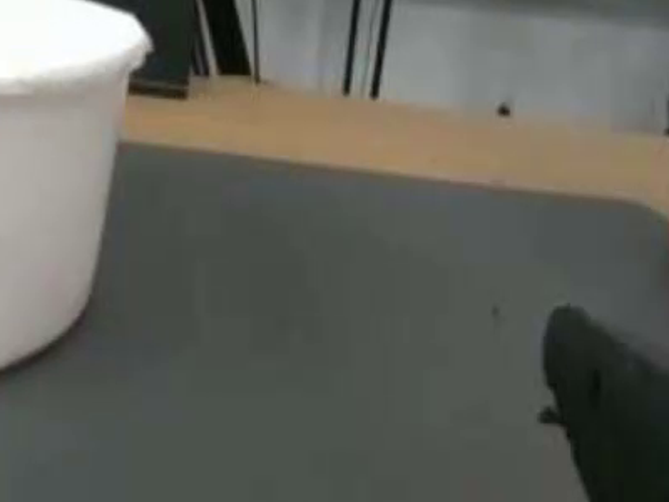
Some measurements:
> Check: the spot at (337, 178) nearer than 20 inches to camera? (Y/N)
N.
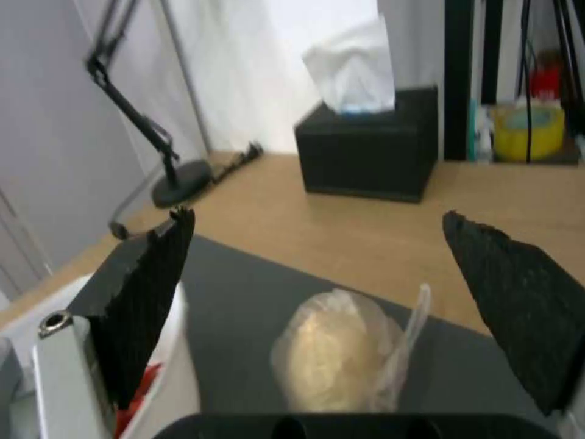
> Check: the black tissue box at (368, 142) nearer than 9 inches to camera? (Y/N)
N.
